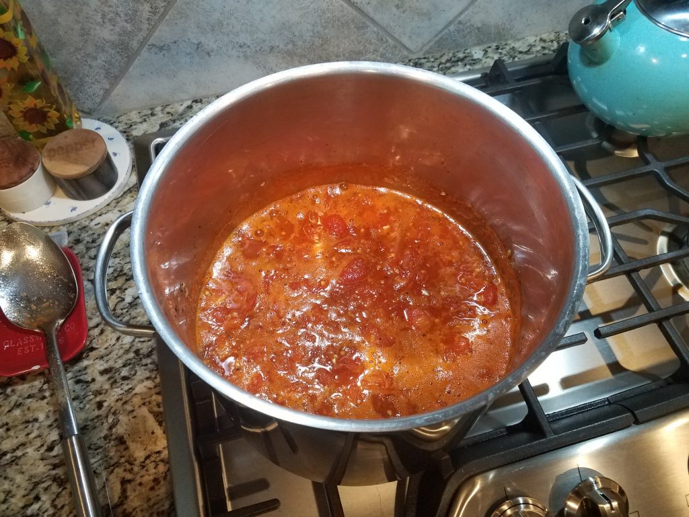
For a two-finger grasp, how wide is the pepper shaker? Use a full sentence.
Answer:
The real-world width of the pepper shaker is close to 52 mm.
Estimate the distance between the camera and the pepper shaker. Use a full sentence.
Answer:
From where the picture was taken, the pepper shaker is about 523 mm away.
